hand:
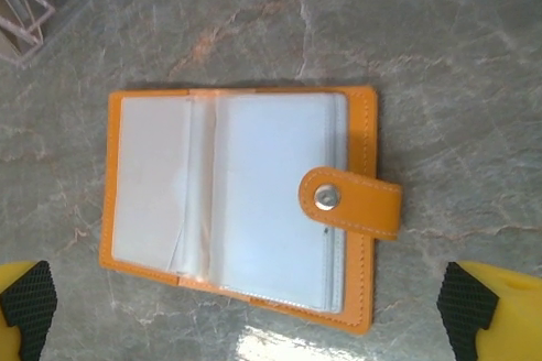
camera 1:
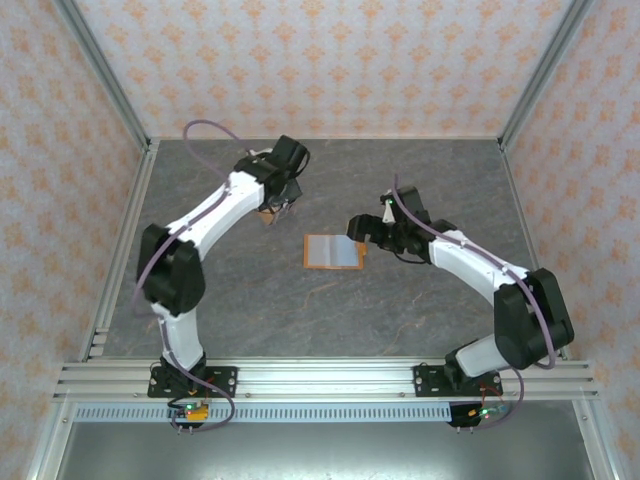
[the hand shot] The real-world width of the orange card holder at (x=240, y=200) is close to 4.1 in.
